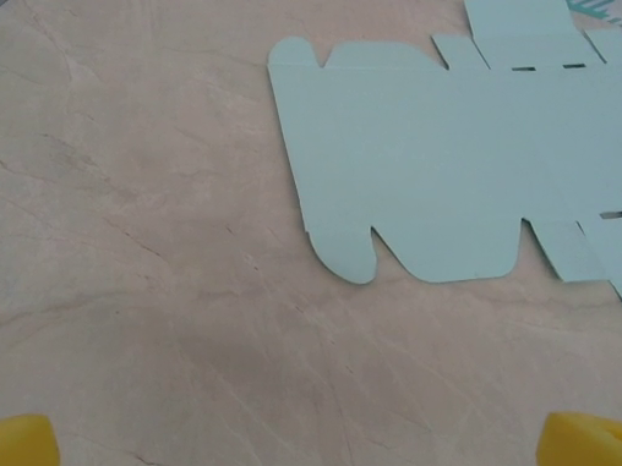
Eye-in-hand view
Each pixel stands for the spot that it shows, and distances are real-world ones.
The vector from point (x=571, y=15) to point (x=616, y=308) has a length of 335 mm.
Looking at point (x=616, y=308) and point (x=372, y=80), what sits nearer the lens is point (x=616, y=308).
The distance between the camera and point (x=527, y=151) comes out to 347 mm.
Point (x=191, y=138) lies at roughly 300 mm from the camera.
